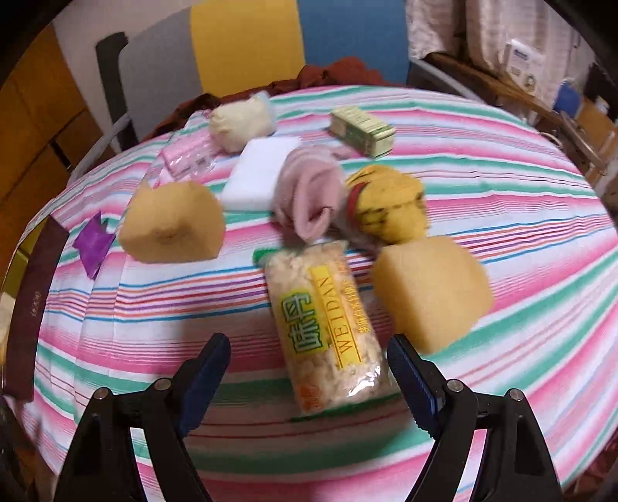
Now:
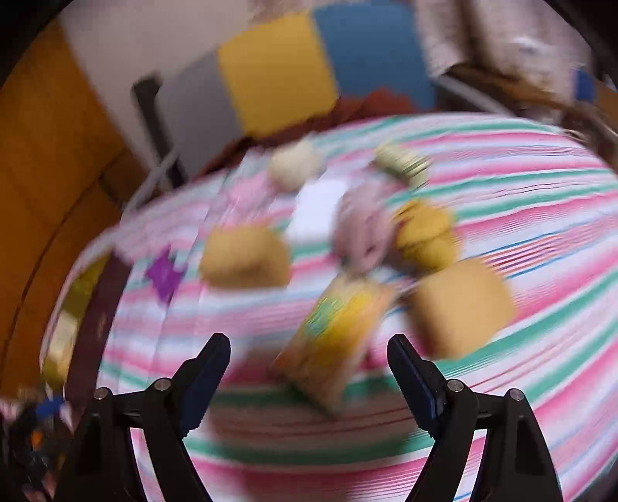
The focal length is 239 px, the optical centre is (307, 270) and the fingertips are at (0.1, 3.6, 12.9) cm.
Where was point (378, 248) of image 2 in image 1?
[327, 214]
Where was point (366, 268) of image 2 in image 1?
[310, 235]
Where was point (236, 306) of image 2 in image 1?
[160, 277]
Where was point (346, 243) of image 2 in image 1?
[289, 205]
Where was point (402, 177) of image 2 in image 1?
[362, 142]
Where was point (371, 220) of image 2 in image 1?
[322, 177]
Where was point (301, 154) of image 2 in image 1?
[251, 109]
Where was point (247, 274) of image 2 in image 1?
[171, 237]
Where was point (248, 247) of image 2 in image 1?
[174, 205]
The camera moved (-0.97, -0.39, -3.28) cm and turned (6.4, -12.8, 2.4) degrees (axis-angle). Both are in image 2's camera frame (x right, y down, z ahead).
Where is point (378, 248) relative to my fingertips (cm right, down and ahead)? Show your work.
Match in image 1: (327, 214)
Lens distortion: too large to triangulate
Depth ≈ 15.6 cm
Right of the camera ≈ 4.8 cm
Down from the camera ≈ -1.5 cm
From the fingertips = (right, down, depth) − fingertips = (4.8, -1.5, 15.6) − (0.1, 3.6, 12.9) = (4.7, -5.1, 2.7) cm
Would the fingertips close on that exact spot? no
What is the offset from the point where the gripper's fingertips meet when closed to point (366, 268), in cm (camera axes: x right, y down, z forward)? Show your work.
Match in image 1: (310, 235)
Lens distortion: small
With the camera's turn undone = (310, 235) rotated by (-6.4, 12.8, -2.4) degrees = (363, 260)
Shift in y = 260 − 268 = -8 px, too small to triangulate
Depth ≈ 15.5 cm
Right of the camera = (x − centre x) × depth ÷ focal length = (366 − 307) × 15.5 ÷ 239 = 3.8 cm
Down from the camera = (y − centre y) × depth ÷ focal length = (268 − 270) × 15.5 ÷ 239 = -0.1 cm
From the fingertips = (right, down, depth) − fingertips = (3.8, -0.1, 15.5) − (0.1, 3.6, 12.9) = (3.7, -3.7, 2.6) cm
Would the fingertips close on that exact spot? no
